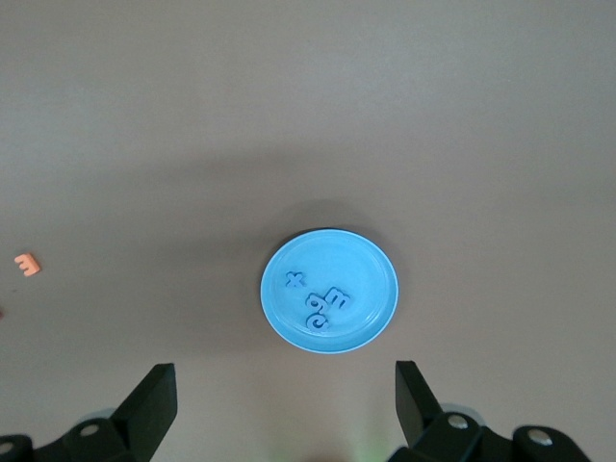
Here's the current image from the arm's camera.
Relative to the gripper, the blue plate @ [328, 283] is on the right.
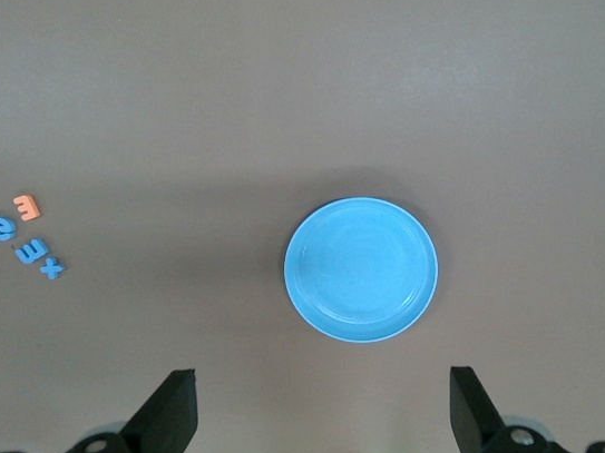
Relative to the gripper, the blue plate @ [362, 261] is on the right.
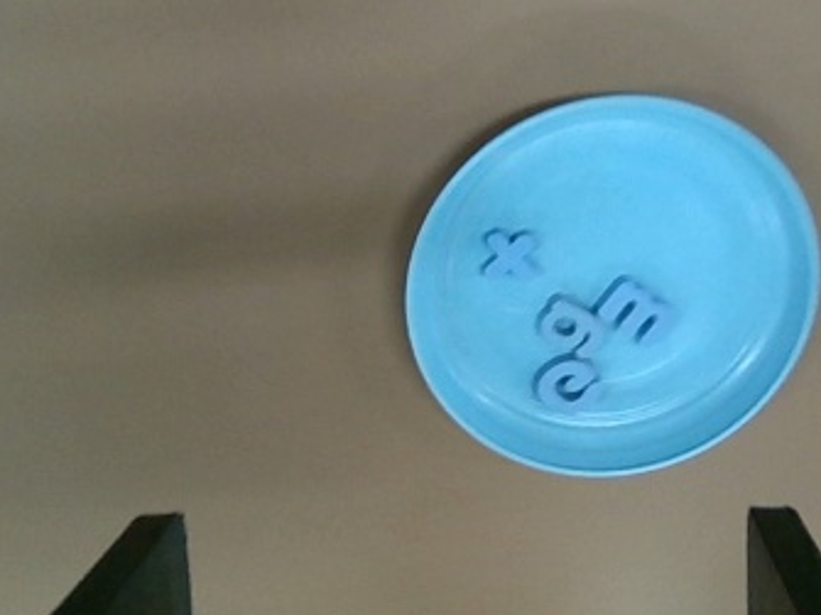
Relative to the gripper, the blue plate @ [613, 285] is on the right.
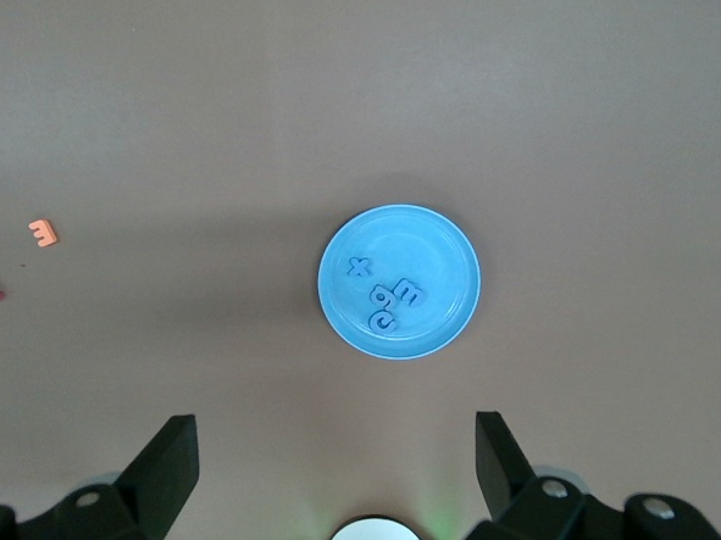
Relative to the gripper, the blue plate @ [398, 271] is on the right.
